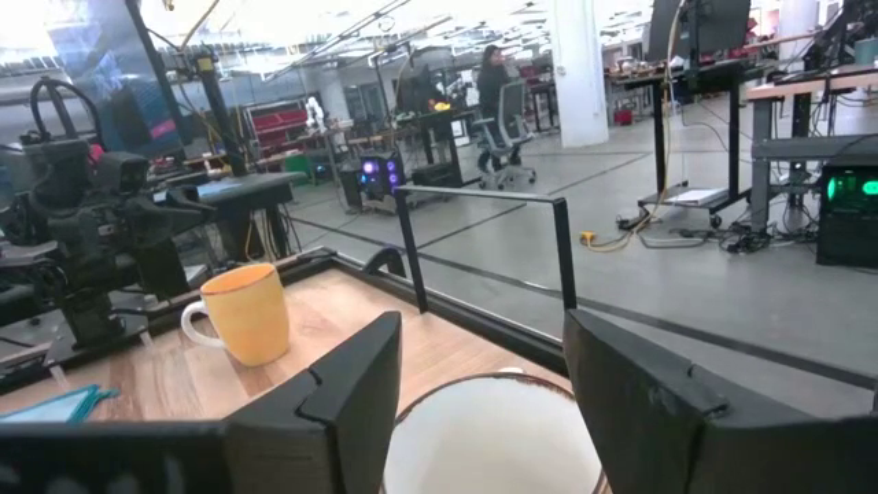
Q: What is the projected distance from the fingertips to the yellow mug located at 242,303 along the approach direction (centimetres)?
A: 33.8cm.
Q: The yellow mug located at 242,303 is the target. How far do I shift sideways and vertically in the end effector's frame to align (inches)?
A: Go 9.0in to the left and 6.7in down.
